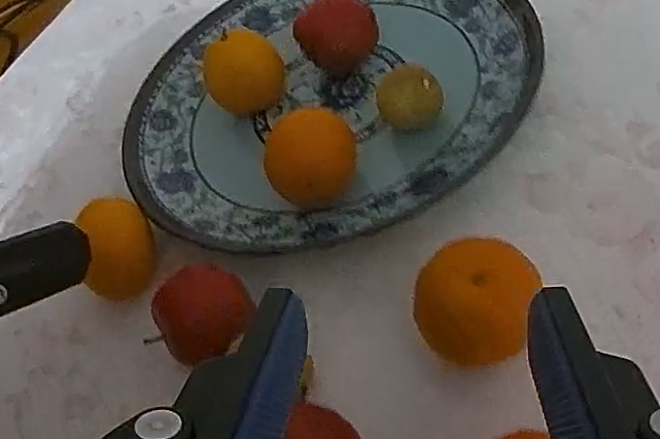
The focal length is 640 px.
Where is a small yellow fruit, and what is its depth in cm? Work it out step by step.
Location: (410, 98)
Opposite edges: (385, 75), (433, 122)
Span in pixels = sqrt((433 - 385)^2 + (122 - 75)^2) = 67 px
Physical span ≈ 2.4 cm
Depth = focal length * physical span / span in pixels = 640 * 2.4 / 67 = 22.9 cm
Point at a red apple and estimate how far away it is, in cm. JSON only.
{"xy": [204, 306], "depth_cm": 17.0}
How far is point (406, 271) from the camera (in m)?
0.197
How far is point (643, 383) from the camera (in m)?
0.087
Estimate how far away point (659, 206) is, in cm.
19.4
